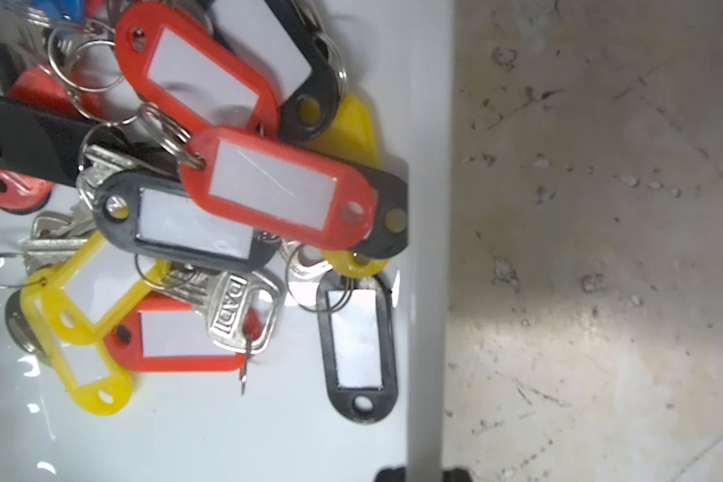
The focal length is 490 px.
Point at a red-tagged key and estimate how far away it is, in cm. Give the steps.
Location: (180, 70)
Edges: (121, 20), (255, 129)
Apparent size = √((255 − 121)² + (129 − 20)²) = 173 px
Real size ≈ 4.1 cm
Distance from the camera = focal length × real size / apparent size = 490 × 4.1 / 173 = 11.6 cm
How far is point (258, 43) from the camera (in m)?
0.12
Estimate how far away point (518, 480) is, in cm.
15.2
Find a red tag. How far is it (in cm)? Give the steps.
Location: (267, 185)
Edges: (205, 165), (375, 220)
Apparent size = √((375 − 205)² + (220 − 165)²) = 179 px
Real size ≈ 4.3 cm
Distance from the camera = focal length × real size / apparent size = 490 × 4.3 / 179 = 11.8 cm
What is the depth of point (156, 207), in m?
0.13
